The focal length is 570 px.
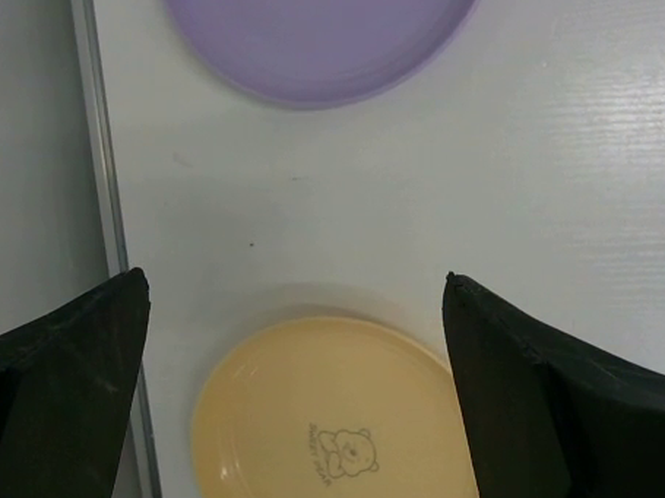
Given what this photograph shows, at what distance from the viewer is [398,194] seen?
13.45 inches

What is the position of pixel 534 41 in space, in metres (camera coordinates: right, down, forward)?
(0.110, -0.113, 0.307)

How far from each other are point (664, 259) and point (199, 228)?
278 millimetres

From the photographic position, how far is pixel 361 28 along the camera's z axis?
322 millimetres

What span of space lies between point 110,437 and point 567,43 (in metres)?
0.294

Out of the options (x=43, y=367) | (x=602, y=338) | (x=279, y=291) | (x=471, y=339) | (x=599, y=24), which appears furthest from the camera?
(x=279, y=291)

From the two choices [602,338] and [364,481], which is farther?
[364,481]

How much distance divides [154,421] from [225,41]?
0.888 feet

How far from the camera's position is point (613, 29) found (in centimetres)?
29.7

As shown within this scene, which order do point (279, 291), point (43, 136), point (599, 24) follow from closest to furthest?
point (599, 24) < point (279, 291) < point (43, 136)

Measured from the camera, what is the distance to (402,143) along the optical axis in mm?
335

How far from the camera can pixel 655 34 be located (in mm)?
293

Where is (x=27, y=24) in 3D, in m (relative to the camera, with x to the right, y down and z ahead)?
(-0.235, -0.173, 0.424)

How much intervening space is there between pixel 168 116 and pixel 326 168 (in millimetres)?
111

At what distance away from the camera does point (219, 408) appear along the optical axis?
0.384 m

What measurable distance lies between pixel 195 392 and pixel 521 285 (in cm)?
23.1

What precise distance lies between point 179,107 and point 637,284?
294 millimetres

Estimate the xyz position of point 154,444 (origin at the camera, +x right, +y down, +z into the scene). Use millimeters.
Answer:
(-143, 157, 465)

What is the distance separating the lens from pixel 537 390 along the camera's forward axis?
0.087m

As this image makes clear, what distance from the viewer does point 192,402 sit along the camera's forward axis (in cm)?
40.6

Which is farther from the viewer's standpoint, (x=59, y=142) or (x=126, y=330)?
(x=59, y=142)

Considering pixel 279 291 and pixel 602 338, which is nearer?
pixel 602 338

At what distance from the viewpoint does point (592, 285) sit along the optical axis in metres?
0.326
